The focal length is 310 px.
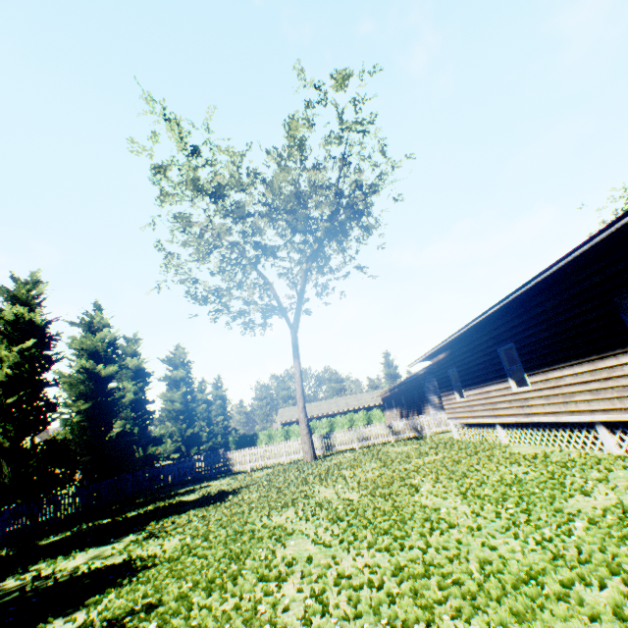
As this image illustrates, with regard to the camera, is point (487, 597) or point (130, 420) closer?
point (487, 597)

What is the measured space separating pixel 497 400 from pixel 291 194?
15.8m

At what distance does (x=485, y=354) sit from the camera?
12.6 m

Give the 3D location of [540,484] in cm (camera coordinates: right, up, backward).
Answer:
(470, -354, -653)

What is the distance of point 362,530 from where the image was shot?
19.8ft

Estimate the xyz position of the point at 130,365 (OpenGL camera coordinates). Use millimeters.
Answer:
(-15272, -4299, -26203)

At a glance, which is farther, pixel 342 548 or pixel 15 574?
pixel 15 574

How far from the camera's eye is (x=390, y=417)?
135 ft

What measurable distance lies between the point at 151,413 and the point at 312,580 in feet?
85.7

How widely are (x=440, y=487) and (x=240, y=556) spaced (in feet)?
16.7

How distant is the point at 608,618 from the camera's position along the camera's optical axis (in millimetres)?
2736

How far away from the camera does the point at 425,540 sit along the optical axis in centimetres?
495

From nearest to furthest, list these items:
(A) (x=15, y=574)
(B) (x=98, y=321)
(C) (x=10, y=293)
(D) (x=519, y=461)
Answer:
1. (A) (x=15, y=574)
2. (D) (x=519, y=461)
3. (C) (x=10, y=293)
4. (B) (x=98, y=321)

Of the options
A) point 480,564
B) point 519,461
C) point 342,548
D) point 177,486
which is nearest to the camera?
point 480,564

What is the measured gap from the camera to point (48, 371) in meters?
16.6

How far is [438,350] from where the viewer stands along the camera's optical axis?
15.7 metres

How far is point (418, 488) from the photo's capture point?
27.3ft

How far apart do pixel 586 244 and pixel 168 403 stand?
3594 cm

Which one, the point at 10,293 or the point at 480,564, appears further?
the point at 10,293

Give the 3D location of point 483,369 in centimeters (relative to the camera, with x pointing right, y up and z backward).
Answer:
(699, -229, -1297)

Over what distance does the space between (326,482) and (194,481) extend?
13.6 metres

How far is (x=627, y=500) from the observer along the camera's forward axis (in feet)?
16.6

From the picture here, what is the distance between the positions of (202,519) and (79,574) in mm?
3309
